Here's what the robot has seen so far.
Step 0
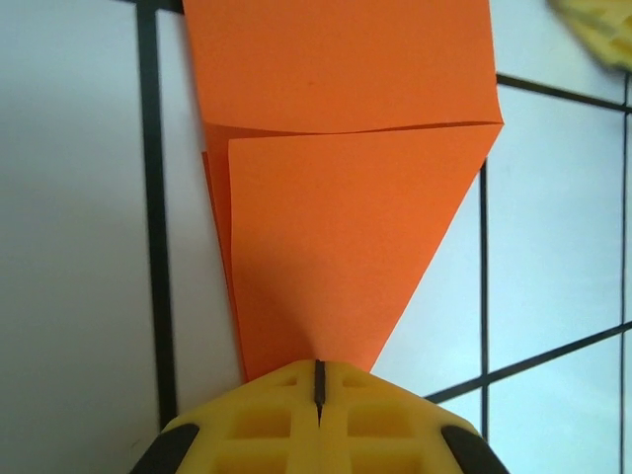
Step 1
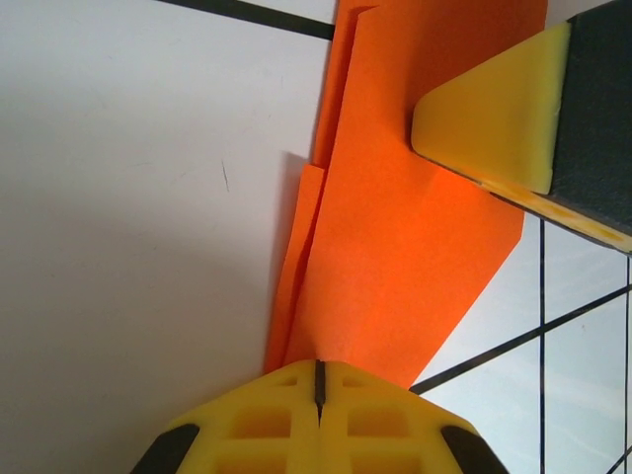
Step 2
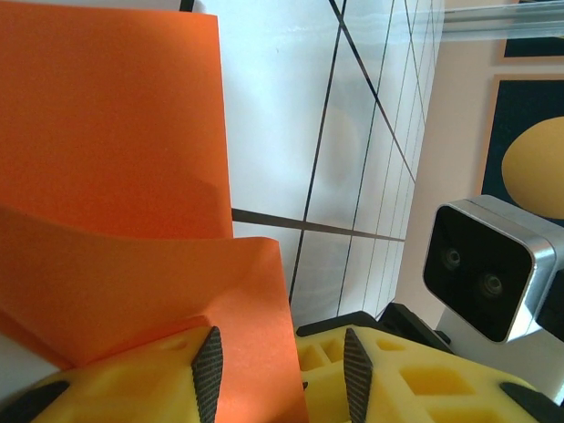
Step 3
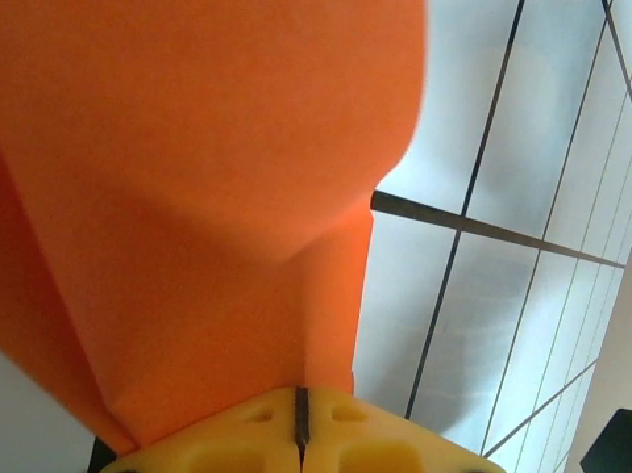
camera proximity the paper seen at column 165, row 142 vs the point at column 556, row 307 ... paper seen at column 165, row 142
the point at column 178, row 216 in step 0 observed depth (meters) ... 0.079
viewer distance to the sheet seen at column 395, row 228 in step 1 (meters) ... 0.108
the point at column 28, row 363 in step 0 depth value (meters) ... 0.067
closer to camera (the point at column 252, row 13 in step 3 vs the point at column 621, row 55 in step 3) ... point at column 252, row 13 in step 3
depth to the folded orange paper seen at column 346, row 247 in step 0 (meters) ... 0.097
